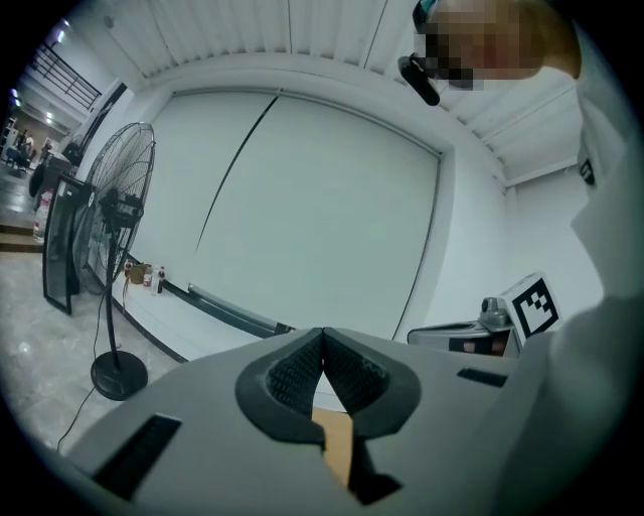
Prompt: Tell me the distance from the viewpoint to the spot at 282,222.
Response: ~1058 millimeters.

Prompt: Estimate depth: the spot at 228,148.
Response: ~1028 millimeters.

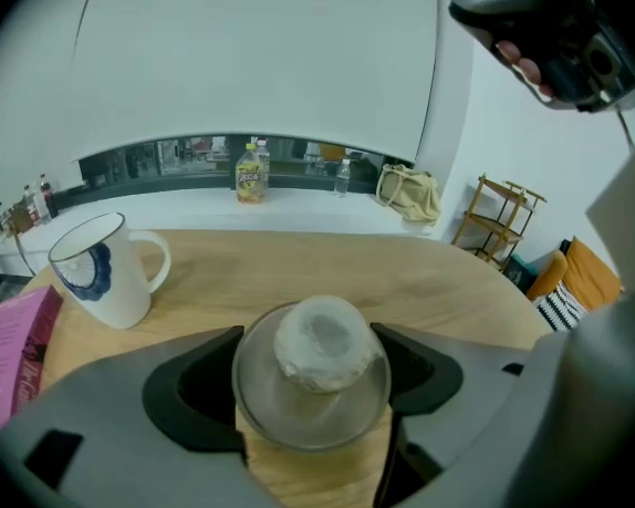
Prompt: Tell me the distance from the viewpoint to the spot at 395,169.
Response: ~716 millimeters.

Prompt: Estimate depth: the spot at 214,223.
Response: ~477 millimeters.

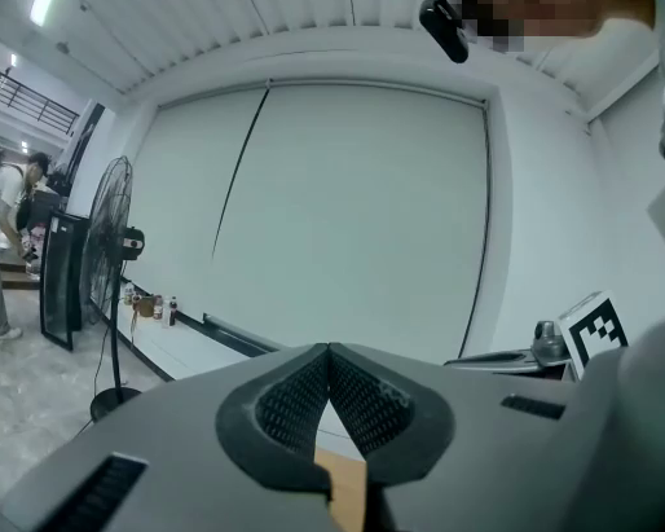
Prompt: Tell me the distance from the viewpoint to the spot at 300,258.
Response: ~1177 millimeters.

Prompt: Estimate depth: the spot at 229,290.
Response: ~1246 millimeters.

